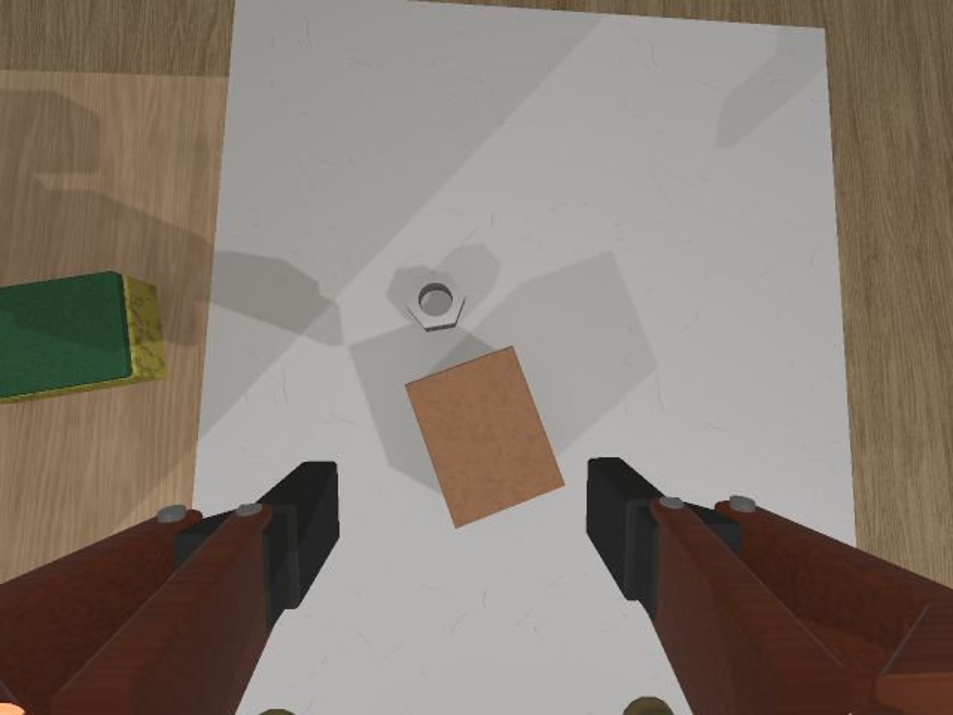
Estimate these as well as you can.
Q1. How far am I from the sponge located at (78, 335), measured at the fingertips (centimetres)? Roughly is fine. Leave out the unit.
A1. 24

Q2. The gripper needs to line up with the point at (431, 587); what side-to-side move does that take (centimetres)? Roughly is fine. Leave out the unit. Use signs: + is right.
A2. -2

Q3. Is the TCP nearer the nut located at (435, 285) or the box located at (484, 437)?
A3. box

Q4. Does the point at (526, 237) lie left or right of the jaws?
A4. right

